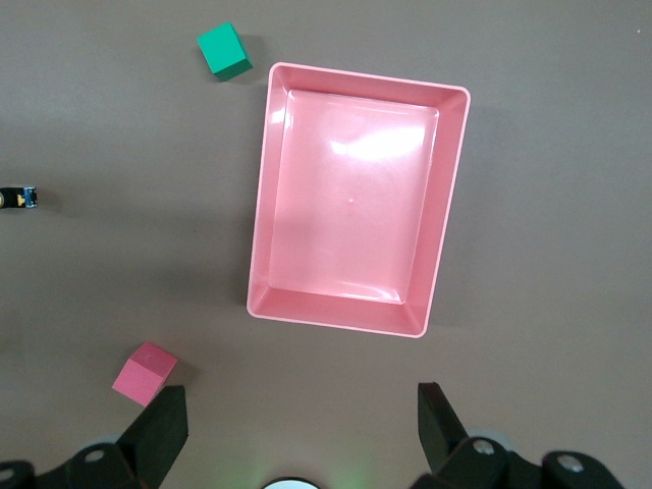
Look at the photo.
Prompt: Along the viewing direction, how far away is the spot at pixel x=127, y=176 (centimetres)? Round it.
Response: around 59 cm

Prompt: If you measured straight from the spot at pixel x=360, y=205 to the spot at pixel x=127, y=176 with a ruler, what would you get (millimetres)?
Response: around 354 mm

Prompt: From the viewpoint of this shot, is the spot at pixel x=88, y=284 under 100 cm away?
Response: yes

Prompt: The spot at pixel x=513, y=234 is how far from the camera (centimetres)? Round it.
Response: around 60 cm

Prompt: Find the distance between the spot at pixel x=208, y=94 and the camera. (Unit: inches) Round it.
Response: around 22 in

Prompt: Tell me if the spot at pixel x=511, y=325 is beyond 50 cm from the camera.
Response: yes

